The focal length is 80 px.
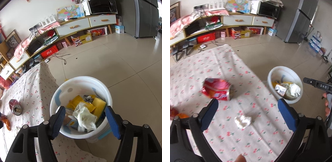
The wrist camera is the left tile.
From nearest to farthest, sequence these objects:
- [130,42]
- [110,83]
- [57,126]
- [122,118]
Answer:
[57,126] → [122,118] → [110,83] → [130,42]

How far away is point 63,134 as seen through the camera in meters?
0.162

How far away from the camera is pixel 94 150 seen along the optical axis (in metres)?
0.310

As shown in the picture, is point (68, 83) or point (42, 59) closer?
point (68, 83)

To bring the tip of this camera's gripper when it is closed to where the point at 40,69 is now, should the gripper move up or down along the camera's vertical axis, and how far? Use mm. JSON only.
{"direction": "up", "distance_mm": 110}

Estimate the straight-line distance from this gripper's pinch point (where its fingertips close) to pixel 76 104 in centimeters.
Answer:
18.1

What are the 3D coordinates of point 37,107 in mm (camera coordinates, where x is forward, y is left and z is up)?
(225, 152, -86)

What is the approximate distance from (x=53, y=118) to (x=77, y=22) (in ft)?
3.763

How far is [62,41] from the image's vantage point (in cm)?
107.6

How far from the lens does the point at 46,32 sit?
93.0 cm

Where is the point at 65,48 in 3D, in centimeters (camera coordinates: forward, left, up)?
(110.3, 24.1, 50.1)

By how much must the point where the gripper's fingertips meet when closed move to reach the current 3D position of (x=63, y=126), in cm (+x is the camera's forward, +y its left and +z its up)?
(6.3, 6.0, -8.2)

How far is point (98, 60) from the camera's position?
73.9 cm

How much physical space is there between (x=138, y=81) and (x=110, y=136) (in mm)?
461

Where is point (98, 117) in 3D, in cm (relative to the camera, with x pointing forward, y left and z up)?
(22.0, -5.7, -11.5)

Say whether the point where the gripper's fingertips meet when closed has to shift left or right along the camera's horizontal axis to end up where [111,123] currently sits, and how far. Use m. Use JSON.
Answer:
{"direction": "right", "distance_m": 0.027}

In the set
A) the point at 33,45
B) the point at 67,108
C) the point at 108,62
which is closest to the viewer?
the point at 67,108

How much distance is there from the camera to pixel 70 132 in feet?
0.547

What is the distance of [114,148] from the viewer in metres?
0.286

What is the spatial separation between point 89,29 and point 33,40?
34.63 inches

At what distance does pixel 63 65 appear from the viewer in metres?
0.844

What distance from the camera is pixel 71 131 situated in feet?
0.576

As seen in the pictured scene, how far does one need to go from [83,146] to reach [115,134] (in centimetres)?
44.7

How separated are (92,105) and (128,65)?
595 millimetres

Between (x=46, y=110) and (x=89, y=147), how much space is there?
1.186 feet

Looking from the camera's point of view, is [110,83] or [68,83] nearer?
[68,83]

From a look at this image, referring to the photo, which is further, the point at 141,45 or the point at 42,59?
the point at 42,59
